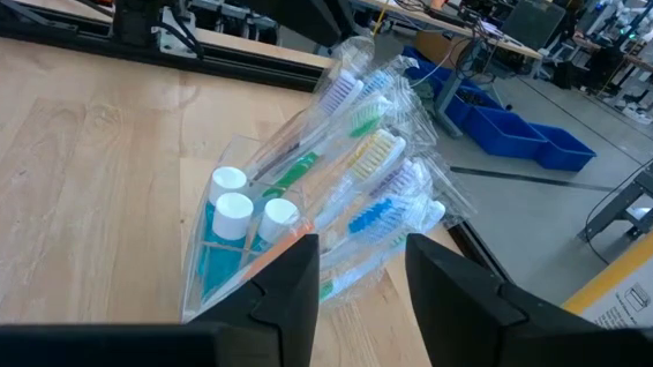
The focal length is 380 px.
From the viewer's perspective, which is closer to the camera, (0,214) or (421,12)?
(0,214)

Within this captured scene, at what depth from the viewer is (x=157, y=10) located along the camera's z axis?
19.58 inches

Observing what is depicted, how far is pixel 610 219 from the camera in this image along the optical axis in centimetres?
224.8

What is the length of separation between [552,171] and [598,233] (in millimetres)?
864

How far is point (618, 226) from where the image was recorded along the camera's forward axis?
8.479 feet

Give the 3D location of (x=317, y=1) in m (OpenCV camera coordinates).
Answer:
(-0.004, -0.092, 0.187)

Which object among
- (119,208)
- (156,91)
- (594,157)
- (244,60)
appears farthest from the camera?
(594,157)

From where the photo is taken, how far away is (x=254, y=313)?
0.200 ft

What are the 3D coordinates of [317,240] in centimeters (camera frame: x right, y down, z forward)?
(-0.2, 1.5, 10.1)

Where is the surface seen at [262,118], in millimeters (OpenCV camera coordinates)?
(-87, -89, 506)

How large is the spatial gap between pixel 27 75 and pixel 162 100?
14.1cm

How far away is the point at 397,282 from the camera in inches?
13.87

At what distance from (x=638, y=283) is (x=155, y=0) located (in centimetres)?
56.7

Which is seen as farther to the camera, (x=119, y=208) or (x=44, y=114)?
(x=44, y=114)

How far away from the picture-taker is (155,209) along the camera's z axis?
12.74 inches

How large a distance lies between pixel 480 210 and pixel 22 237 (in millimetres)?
2243

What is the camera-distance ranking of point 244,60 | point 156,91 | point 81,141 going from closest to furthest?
point 81,141, point 156,91, point 244,60

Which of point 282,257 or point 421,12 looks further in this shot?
point 421,12

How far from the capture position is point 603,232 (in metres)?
2.511

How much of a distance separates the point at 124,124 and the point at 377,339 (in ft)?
1.110

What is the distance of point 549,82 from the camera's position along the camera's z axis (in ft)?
16.558

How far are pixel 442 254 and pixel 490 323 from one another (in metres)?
0.028

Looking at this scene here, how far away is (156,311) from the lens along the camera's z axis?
255 millimetres
